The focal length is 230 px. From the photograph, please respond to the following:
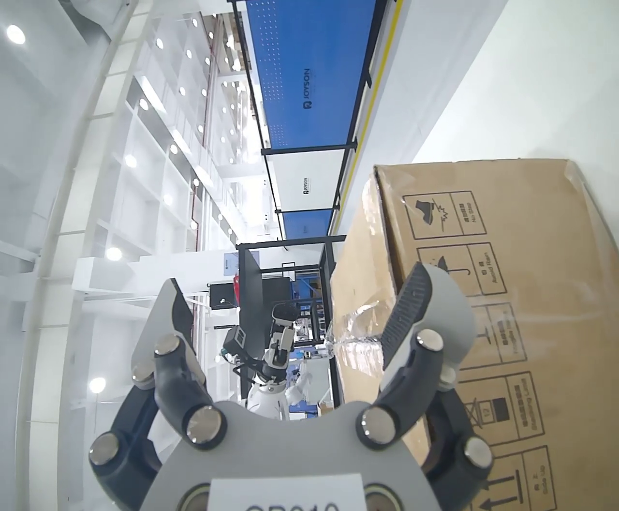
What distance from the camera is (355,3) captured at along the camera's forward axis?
1596mm

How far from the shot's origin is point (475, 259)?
5.16 inches

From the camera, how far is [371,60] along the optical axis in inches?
82.63

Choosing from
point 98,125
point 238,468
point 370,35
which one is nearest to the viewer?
point 238,468

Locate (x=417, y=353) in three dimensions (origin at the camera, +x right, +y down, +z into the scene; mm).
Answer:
(34, 29, 69)

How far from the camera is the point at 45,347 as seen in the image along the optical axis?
2.43m

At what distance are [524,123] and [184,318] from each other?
0.32m

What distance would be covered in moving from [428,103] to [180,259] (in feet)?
13.23

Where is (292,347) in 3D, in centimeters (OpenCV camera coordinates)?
(-2.1, 17.2, 43.6)

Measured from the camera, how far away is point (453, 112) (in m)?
0.29

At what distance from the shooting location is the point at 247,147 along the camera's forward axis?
5882 millimetres

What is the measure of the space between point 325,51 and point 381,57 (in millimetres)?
510

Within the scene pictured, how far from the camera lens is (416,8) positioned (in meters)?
1.35

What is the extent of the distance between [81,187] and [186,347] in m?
4.11

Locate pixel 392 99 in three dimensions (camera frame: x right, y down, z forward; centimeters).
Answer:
(73.4, -128.4, 187.6)

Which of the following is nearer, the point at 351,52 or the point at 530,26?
the point at 530,26

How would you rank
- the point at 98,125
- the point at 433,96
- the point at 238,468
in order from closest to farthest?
the point at 238,468
the point at 433,96
the point at 98,125

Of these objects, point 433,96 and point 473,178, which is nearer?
point 473,178

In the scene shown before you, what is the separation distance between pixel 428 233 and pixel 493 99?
222mm

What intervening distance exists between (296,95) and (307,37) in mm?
486

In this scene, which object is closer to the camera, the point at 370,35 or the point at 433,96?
the point at 433,96

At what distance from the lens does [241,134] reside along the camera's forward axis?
5.92m

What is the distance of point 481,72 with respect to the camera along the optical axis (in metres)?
0.24
